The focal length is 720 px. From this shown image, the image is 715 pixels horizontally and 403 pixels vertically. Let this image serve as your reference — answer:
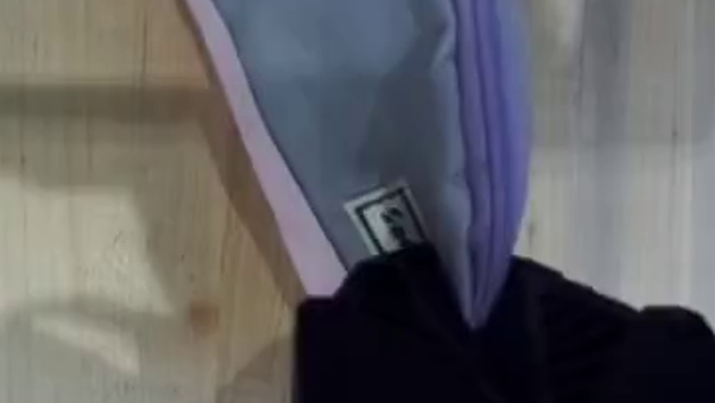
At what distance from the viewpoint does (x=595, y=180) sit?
0.298m

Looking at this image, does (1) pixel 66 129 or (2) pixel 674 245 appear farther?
(2) pixel 674 245

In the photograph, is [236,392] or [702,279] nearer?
[236,392]

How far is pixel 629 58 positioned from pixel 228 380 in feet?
0.666

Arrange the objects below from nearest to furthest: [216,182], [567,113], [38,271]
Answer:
[38,271], [216,182], [567,113]

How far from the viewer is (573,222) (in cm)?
29.4

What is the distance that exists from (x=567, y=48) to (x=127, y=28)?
170 millimetres

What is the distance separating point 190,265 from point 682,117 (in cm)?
20.9

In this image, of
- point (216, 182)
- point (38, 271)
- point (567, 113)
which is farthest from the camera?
point (567, 113)

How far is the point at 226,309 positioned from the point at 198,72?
0.084 meters

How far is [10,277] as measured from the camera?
0.227m

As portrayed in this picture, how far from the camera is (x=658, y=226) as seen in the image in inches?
12.07

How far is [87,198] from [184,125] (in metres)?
0.042

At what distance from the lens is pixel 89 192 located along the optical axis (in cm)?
23.6

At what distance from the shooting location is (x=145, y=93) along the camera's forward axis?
24.3 centimetres

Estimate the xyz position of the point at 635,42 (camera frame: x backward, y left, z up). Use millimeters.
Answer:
(-306, -111, 64)

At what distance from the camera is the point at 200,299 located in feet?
0.809

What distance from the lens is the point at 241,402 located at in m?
0.250

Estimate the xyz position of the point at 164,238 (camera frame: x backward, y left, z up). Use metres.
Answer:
(-0.243, 0.067, -0.013)

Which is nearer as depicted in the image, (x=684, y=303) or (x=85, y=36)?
(x=85, y=36)

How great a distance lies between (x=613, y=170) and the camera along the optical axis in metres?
0.301

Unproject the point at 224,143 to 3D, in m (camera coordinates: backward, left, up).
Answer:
(-0.251, 0.047, 0.021)

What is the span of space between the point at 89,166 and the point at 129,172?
13mm
